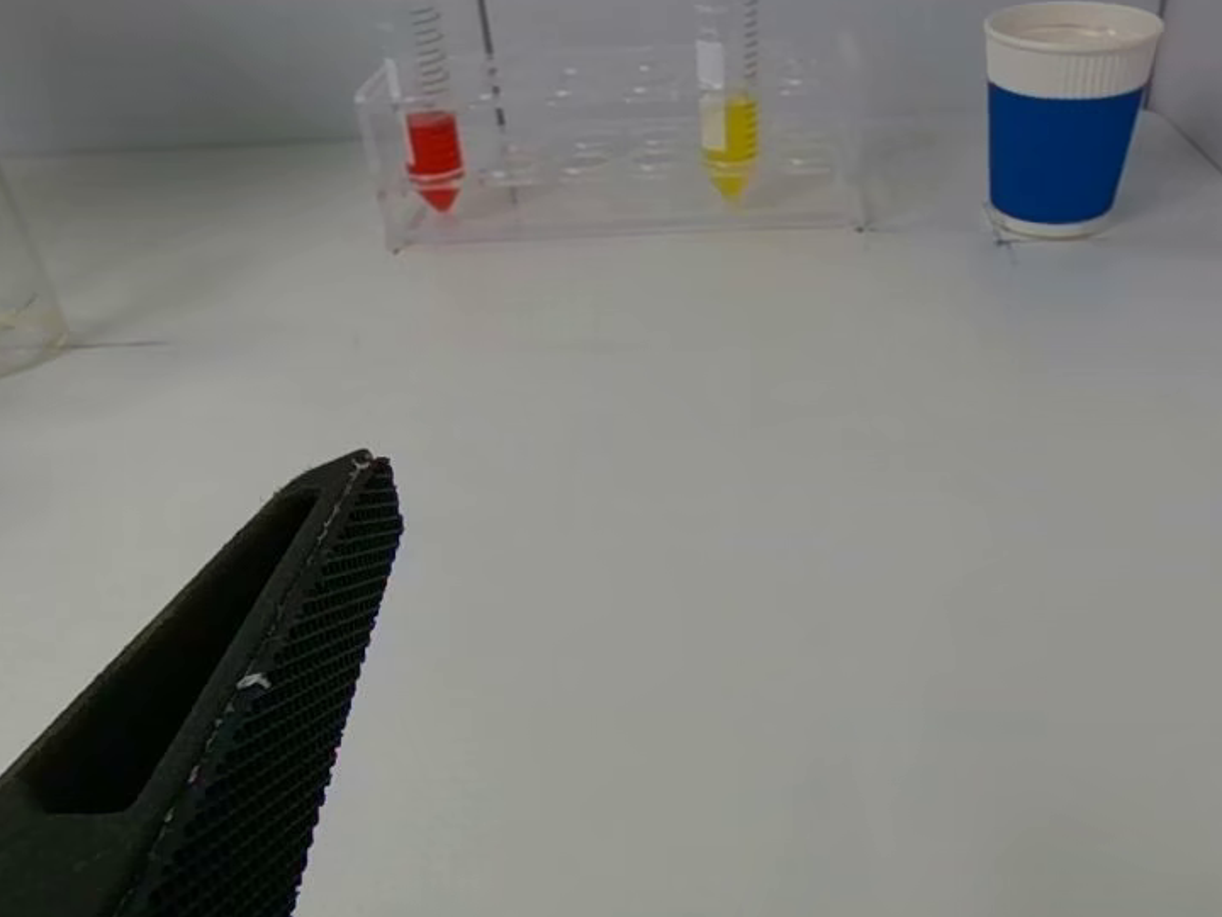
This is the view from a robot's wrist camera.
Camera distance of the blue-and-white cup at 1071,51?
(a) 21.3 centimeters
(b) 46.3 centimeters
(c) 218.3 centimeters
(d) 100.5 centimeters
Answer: (b) 46.3 centimeters
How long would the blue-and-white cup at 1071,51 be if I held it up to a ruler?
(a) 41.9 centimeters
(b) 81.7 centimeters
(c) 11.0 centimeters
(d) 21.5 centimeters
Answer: (c) 11.0 centimeters
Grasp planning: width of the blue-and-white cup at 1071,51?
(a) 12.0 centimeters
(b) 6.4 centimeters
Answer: (b) 6.4 centimeters
